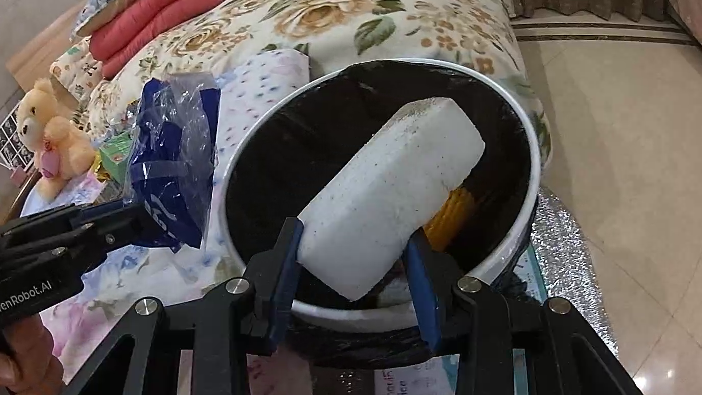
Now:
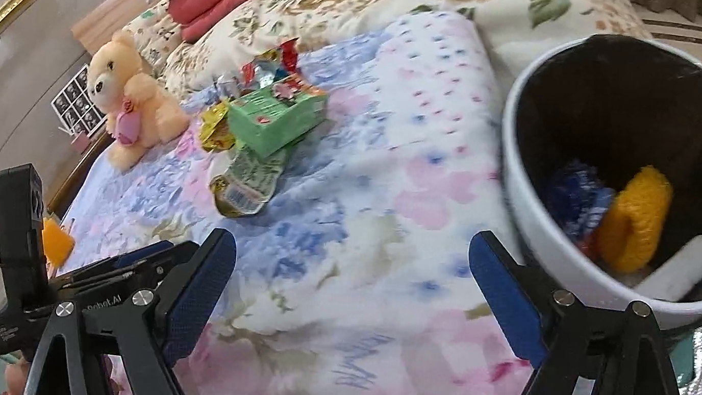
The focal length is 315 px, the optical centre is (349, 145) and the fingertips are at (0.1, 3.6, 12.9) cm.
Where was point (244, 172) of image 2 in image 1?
[111, 196]
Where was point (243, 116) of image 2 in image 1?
[106, 156]
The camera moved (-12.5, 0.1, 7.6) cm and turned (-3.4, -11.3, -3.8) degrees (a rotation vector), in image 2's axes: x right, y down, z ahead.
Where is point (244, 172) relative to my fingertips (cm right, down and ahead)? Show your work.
Match in image 1: (111, 196)
Lens distortion: too large to triangulate
Depth by eye ≈ 24.8 cm
Right of the camera ≈ -8.7 cm
Down from the camera ≈ 2.2 cm
From the fingertips = (right, down, depth) - fingertips = (-8.7, 2.2, 24.8) - (0.1, 3.6, 12.9) = (-8.8, -1.4, 11.9) cm
If I closed now, would that point be between the fingertips? no
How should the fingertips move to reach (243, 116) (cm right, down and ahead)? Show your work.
Match in image 1: (106, 156)
Lens distortion: too large to triangulate
Depth by eye ≈ 24.4 cm
Right of the camera ≈ -8.6 cm
Down from the camera ≈ -2.4 cm
From the fingertips = (right, down, depth) - fingertips = (-8.6, -2.4, 24.4) - (0.1, 3.6, 12.9) = (-8.7, -6.0, 11.5) cm
If I closed now, would that point be between the fingertips? no
